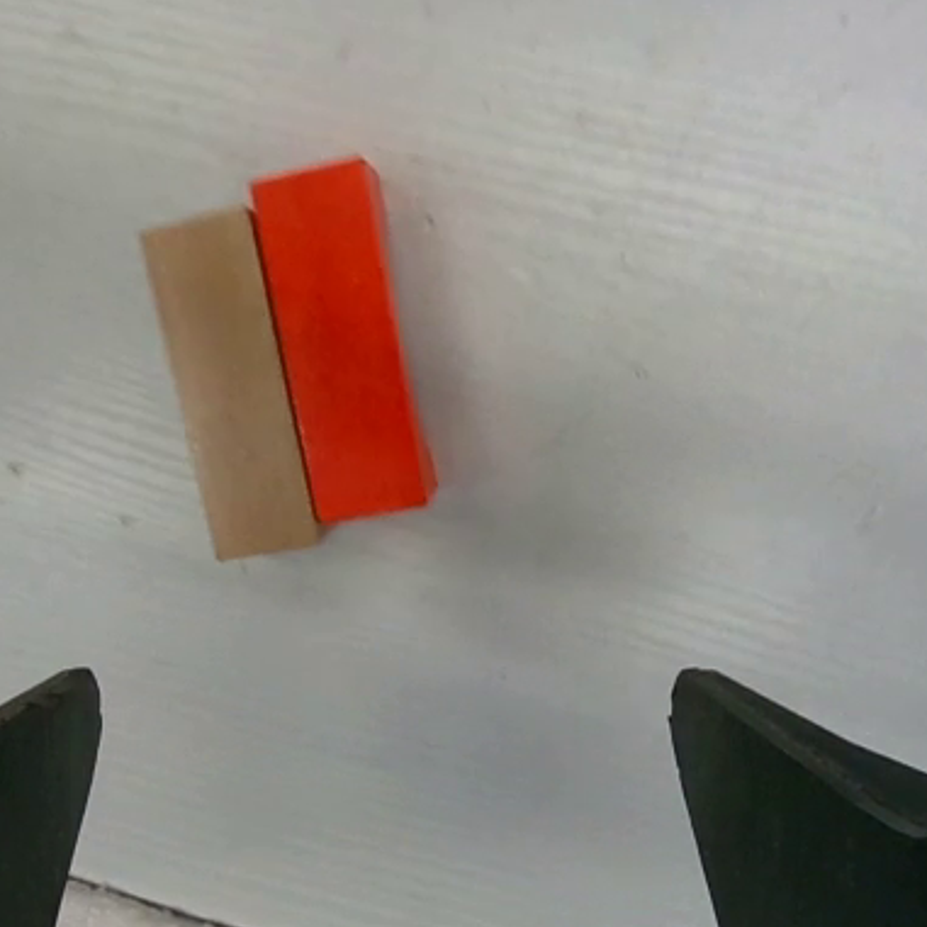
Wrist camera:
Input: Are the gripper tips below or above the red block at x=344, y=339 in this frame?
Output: below
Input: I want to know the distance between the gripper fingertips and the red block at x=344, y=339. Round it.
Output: 3 in
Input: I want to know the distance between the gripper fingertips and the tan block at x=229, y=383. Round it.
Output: 3 in
